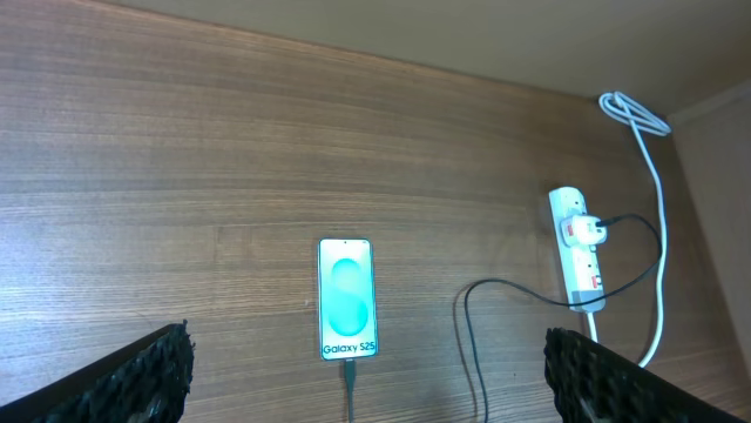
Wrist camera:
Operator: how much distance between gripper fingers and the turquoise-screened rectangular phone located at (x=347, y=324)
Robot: 15.1 inches
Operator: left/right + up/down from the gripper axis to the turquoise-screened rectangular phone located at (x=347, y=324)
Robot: left 1.4 inches / down 10.0 inches
